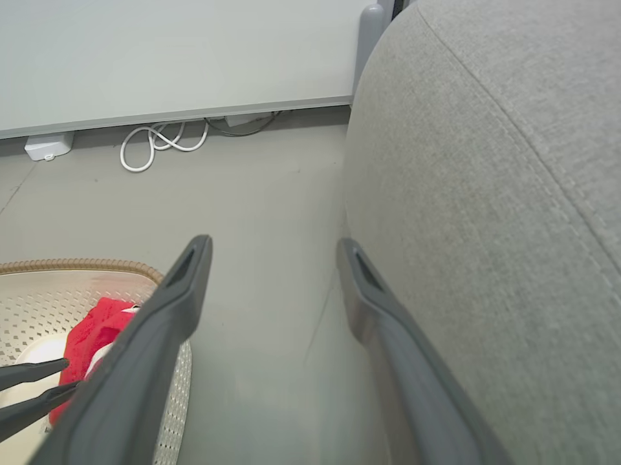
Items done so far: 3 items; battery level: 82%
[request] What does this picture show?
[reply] A gripper's two dark grey fingers reach over a pale floor between a basket with red and white cloth in it and a large grey fabric-covered piece of furniture, with a white cable lying on the floor farther back.
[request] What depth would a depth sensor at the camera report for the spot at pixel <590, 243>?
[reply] 11.4 centimeters
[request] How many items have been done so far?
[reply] 3 items
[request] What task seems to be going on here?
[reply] Handling cloth items in a basket
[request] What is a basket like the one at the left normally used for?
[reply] Holding laundry or other household items
